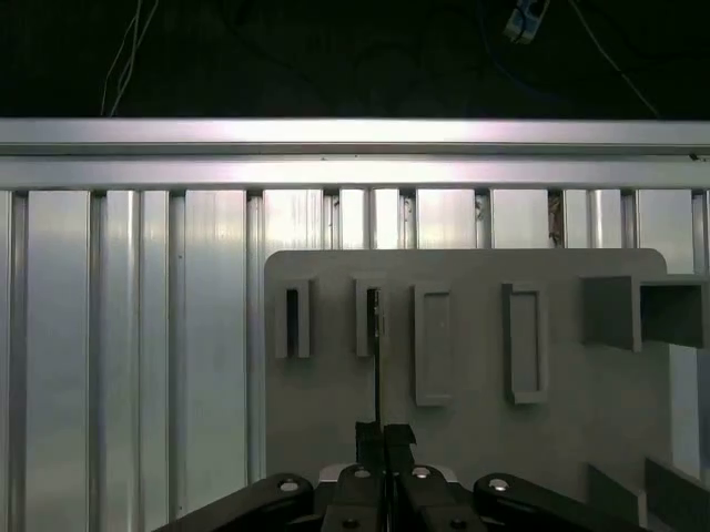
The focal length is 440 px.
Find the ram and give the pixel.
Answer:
(377, 355)

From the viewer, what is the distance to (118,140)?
0.734 feet

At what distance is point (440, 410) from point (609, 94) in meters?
1.185

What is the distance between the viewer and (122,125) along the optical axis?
8.83 inches

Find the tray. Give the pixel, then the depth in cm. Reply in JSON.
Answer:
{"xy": [477, 443], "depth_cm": 21.9}

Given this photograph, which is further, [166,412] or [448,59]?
[448,59]

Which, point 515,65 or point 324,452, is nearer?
point 324,452

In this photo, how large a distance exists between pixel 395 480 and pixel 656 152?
23.0 centimetres

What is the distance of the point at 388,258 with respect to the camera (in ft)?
0.725

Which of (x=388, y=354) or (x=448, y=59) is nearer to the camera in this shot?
(x=388, y=354)

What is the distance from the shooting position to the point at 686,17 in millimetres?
1115

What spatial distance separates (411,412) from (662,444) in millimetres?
131

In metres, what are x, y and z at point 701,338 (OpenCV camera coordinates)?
(0.152, 0.029, 0.189)

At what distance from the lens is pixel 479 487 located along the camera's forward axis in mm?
107

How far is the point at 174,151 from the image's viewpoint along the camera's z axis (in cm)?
23.2

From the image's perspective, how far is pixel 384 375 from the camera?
0.712 ft

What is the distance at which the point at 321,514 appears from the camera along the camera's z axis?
0.103 metres

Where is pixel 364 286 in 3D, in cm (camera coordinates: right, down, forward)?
(0.5, 0.6, 20.3)

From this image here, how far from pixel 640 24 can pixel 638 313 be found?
128.4cm
